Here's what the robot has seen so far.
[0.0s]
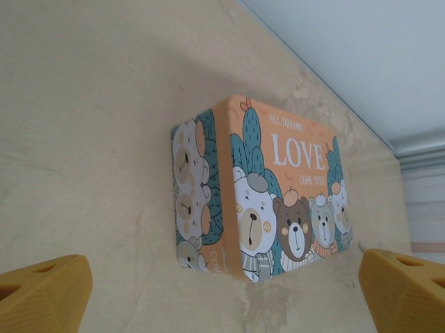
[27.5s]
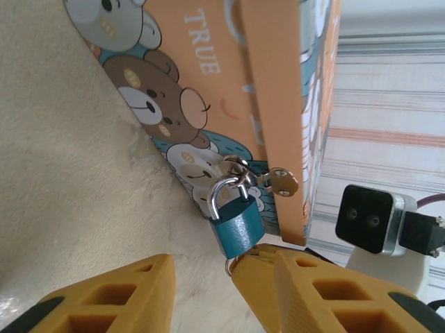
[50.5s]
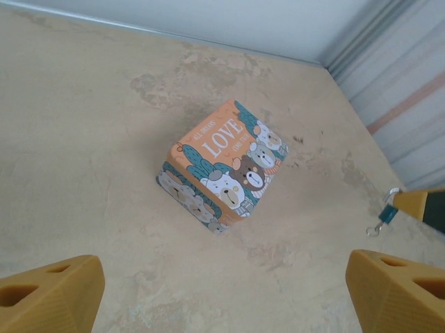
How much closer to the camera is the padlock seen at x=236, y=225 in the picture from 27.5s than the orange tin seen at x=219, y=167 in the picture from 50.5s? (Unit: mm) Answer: 229
